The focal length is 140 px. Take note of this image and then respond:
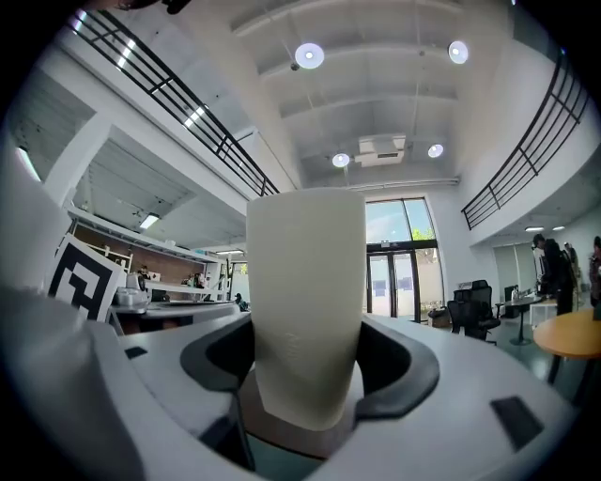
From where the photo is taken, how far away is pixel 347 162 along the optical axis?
4.042 meters

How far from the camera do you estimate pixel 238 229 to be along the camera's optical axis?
11.538ft

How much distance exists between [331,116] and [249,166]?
10.530ft

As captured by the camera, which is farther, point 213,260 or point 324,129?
point 324,129

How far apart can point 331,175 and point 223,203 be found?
506.8 centimetres

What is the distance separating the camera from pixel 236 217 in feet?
7.820

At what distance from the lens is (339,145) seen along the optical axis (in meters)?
4.481

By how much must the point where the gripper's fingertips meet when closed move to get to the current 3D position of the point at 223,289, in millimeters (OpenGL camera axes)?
(-1129, -623, -1760)

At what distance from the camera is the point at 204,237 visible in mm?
3913

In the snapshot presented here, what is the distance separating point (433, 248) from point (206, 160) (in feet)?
21.298

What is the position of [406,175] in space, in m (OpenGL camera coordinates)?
(3.988, 2.617, -4.438)

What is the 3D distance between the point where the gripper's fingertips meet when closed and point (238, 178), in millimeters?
2514

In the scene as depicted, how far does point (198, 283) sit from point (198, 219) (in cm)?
191.4

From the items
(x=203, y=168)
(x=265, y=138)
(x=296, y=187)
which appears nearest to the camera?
(x=203, y=168)

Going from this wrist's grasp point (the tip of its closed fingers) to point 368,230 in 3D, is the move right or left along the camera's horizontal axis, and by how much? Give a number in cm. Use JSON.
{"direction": "right", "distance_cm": 248.3}

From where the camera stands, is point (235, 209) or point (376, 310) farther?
point (376, 310)

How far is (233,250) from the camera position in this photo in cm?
444.1

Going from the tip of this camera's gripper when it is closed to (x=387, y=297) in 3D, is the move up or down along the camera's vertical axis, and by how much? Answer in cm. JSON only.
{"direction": "down", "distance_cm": 175.9}

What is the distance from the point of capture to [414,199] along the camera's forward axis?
4622mm

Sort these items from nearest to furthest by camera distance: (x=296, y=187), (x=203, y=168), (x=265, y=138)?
(x=203, y=168) → (x=265, y=138) → (x=296, y=187)

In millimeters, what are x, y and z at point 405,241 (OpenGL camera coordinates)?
(3636, 52, -4385)

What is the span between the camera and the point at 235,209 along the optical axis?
2158 mm

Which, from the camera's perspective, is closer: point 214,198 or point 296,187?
point 214,198

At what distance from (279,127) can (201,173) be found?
3.683 m

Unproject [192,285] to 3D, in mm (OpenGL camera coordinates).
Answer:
(-1561, -593, -1682)

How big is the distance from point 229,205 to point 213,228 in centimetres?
183.5

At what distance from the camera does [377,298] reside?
4303 mm
